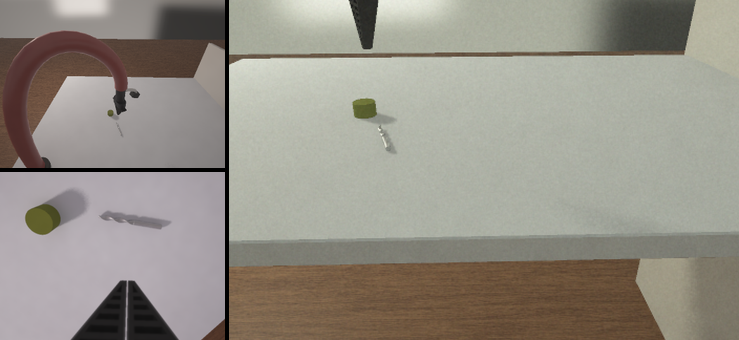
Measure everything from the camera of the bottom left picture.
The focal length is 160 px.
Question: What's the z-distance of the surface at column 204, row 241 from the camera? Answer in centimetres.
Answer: 21.9

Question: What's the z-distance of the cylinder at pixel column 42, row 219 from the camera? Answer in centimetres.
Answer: 21.2

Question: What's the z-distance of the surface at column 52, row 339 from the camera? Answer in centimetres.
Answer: 36.9

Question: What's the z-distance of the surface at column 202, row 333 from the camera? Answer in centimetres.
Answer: 30.8

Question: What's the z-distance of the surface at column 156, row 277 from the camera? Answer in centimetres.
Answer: 25.9

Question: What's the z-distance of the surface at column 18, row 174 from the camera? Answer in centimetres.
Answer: 21.1

